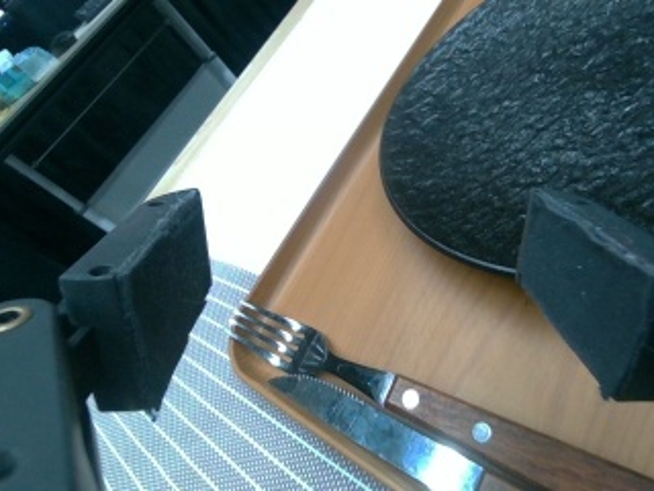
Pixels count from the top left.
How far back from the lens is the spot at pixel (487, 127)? 20.8 centimetres
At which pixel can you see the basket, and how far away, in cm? Not in view
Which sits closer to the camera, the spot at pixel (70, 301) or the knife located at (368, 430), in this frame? The spot at pixel (70, 301)
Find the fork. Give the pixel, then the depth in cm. (317, 354), 20.0 centimetres
